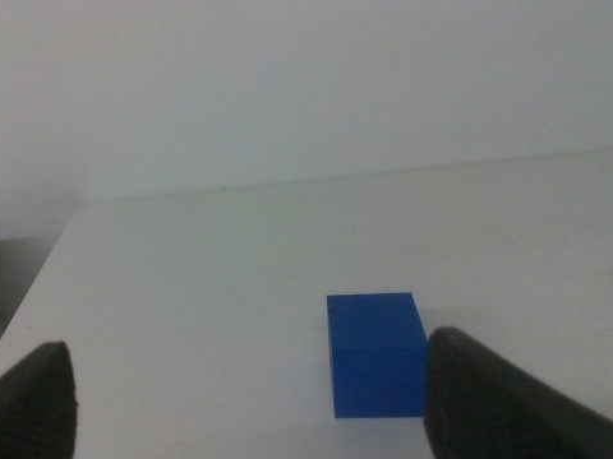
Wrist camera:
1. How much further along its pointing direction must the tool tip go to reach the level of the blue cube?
The gripper's remaining advance to be level with the blue cube is 158mm.
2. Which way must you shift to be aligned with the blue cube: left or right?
Relative to my fingers, the blue cube is on my right.
